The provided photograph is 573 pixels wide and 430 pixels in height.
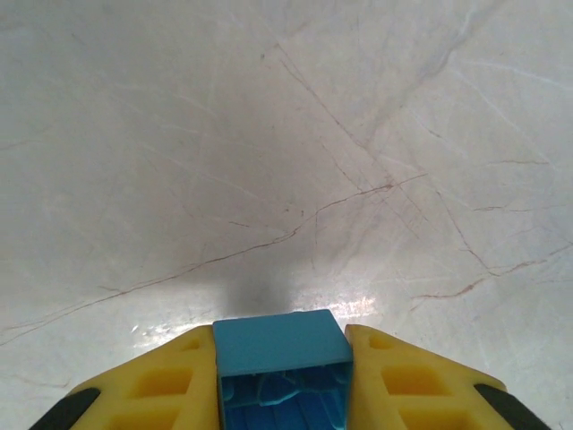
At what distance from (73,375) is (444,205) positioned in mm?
142

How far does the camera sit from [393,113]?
0.378 ft

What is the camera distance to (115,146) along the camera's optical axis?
0.344ft

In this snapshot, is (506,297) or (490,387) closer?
(490,387)

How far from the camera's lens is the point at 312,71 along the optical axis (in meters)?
0.11

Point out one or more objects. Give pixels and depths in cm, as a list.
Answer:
- small blue lego [280, 348]: 8.0 cm

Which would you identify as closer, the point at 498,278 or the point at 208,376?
the point at 208,376

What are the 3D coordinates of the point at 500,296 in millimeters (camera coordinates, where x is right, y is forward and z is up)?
(87, 138, -32)

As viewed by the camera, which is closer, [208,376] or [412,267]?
[208,376]

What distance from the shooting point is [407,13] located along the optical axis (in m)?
0.11

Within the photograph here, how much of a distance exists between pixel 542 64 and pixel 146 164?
136mm

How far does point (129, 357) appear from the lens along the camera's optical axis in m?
0.12

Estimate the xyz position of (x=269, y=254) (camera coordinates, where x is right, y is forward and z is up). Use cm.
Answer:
(-0.4, 12.0, -1.3)

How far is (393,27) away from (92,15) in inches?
3.48

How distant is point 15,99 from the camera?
0.322 ft

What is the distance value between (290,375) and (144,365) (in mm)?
35

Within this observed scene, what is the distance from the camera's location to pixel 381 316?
13.2cm

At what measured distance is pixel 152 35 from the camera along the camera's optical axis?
0.10 m
